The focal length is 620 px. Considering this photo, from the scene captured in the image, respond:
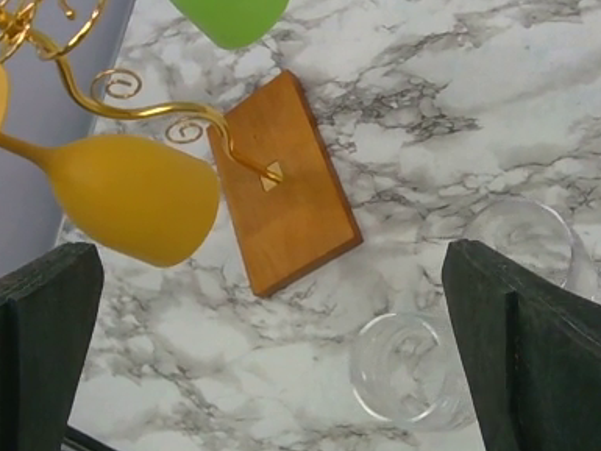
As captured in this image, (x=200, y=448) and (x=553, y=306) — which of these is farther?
(x=200, y=448)

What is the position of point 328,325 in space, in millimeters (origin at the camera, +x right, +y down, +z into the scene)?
(26, 90, 570)

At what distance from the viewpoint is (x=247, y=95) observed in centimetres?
70.0

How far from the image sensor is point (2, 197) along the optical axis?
32.08 inches

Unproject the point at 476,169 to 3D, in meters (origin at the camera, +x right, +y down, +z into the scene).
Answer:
(0.152, -0.049, 0.527)

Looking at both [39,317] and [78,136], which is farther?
[78,136]

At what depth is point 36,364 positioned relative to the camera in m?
0.114

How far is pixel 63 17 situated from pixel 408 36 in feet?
1.748

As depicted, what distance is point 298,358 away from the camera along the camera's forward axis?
0.579 m

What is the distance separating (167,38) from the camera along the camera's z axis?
0.811 metres

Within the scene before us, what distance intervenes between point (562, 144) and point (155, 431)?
0.484m

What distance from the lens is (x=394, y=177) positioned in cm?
56.9

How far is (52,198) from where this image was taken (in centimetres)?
87.5

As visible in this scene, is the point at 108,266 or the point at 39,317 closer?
the point at 39,317

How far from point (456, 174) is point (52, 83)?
607 mm

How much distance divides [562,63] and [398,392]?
32.7cm

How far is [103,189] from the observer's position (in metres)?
0.371

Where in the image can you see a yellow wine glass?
(128, 195)
